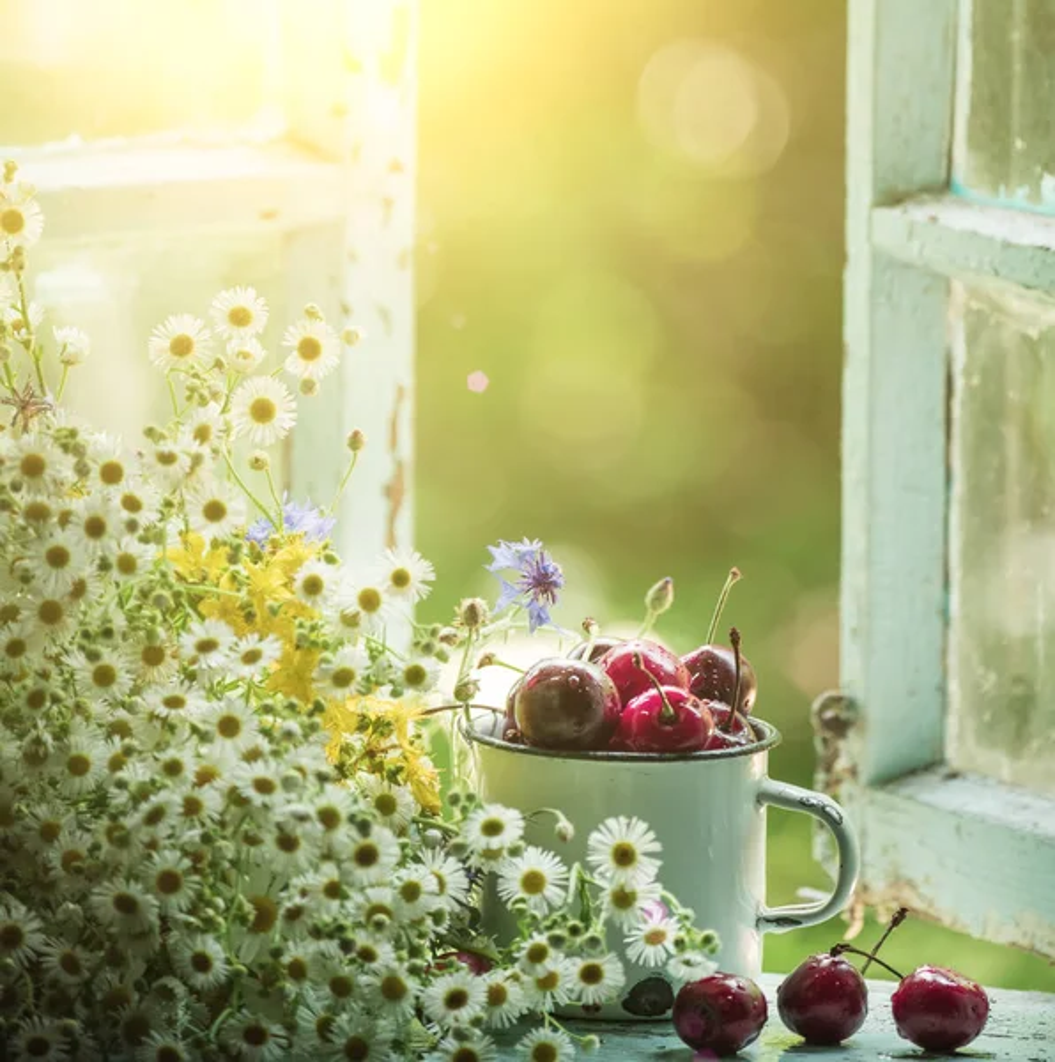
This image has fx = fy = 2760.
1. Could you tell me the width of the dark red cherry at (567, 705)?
1.1 inches
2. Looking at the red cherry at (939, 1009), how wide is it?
1.0 inches
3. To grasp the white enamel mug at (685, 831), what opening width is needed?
3.5 inches
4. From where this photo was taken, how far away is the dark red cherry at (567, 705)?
28.7 inches
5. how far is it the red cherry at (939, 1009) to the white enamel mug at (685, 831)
3.2 inches
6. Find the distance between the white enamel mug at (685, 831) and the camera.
29.0 inches
